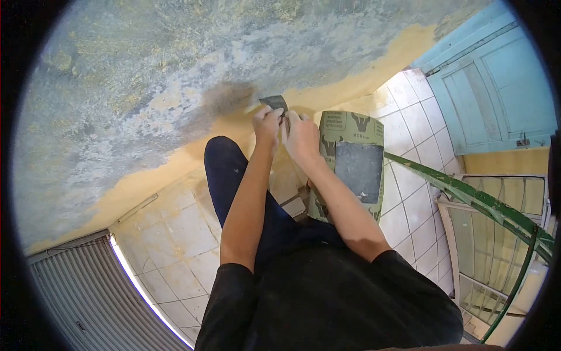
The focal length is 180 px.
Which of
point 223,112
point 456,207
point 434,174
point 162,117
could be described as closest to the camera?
point 162,117

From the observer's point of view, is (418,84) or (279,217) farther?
(418,84)

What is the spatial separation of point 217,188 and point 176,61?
0.972 feet

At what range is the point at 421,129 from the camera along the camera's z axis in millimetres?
1114

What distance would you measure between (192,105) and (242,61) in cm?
15.4

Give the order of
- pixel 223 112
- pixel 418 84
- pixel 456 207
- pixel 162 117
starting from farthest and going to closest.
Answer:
pixel 418 84 → pixel 456 207 → pixel 223 112 → pixel 162 117

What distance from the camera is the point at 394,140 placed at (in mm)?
1079

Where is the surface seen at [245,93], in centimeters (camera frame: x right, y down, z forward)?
(-11.3, -21.7, 43.3)

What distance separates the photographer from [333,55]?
1.311 feet

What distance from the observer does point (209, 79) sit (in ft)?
0.97

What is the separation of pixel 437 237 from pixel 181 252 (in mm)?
2079

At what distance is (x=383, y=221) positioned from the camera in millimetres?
1113

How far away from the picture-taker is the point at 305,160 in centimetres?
38.1

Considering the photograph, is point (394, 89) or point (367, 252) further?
point (394, 89)

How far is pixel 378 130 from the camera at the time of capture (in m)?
0.41

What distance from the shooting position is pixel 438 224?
3.711 feet

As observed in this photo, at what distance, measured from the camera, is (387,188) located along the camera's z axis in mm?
1084

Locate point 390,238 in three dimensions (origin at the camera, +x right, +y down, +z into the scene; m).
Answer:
(0.762, 0.463, 1.122)

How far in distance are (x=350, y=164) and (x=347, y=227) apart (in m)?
0.14

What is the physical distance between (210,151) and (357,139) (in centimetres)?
35.1

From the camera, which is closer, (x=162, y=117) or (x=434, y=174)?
(x=162, y=117)

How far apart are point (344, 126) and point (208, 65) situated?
312mm

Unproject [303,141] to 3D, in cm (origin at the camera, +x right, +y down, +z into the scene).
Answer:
(3.3, -7.3, 37.9)
